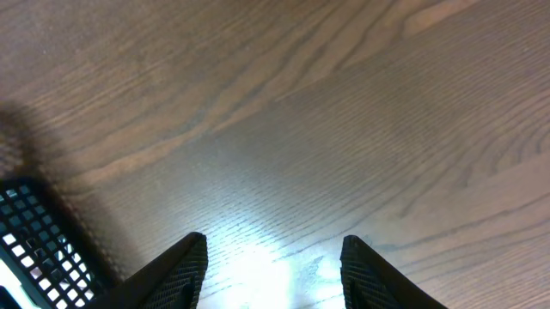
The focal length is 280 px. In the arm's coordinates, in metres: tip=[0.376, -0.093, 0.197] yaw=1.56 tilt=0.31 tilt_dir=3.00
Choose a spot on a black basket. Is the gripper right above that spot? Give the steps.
Black basket: pixel (48, 256)
Going straight down, the gripper lands at: (265, 162)
Offset right in the picture ≈ -0.205 m
Offset up in the picture ≈ -0.082 m
Picture right, in the arm's axes = (cos(yaw), sin(yaw)) = (cos(1.56), sin(1.56)) = (0.011, 1.000)
Picture up, in the arm's axes = (-sin(yaw), cos(yaw)) = (-1.000, 0.011)
Move = offset right · picture right + offset up · picture up = -0.205 · (0.011, 1.000) + (-0.082) · (-1.000, 0.011) = (0.080, -0.206) m
Goal = tip + move = (0.376, -0.093) + (0.080, -0.206) = (0.456, -0.299) m
Length of the move = √(0.080² + (-0.206)²) = 0.221 m
Lined up (within 0.02 m)? 0.221 ≥ 0.02, so no
